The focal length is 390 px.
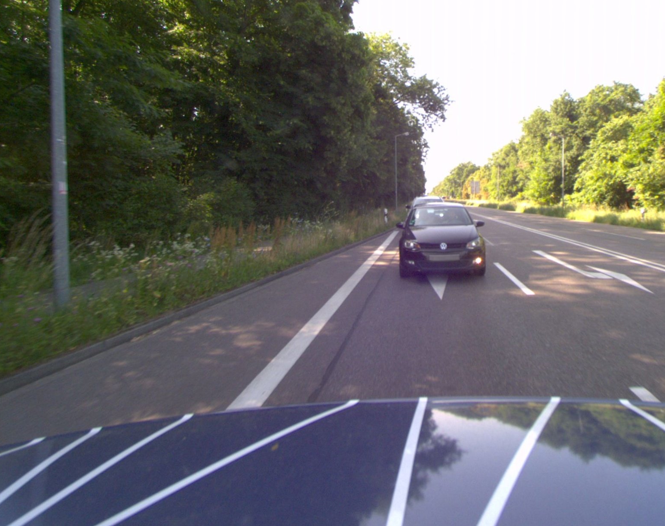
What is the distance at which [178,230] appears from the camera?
11.8 meters

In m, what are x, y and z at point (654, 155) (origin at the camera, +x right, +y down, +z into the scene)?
(22.88, -7.36, 22.93)

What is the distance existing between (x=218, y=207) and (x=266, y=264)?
700 centimetres

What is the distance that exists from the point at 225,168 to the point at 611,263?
14.3 meters

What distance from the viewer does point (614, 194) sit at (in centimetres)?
2873

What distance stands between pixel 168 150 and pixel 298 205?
391 inches

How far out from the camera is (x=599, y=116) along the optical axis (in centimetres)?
4035

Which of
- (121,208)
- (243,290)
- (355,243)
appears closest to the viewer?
(243,290)

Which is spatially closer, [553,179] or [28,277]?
[28,277]

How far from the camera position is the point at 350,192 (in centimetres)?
2957

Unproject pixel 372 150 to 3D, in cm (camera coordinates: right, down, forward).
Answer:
(276, -779, 2654)

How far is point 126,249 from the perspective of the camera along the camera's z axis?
11096 mm

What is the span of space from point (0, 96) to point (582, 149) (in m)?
45.7

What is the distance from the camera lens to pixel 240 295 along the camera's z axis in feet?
24.5

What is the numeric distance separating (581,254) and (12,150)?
1283 centimetres

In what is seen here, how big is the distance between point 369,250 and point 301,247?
133 inches

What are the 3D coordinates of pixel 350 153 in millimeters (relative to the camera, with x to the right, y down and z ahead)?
(816, -4782, 16959)

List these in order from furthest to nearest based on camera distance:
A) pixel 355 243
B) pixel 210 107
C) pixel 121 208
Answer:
pixel 210 107 > pixel 355 243 > pixel 121 208

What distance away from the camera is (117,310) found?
591 centimetres

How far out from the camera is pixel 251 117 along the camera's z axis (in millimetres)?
16213

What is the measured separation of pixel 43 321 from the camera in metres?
5.23

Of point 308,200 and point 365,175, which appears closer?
point 308,200

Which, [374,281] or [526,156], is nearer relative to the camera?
[374,281]
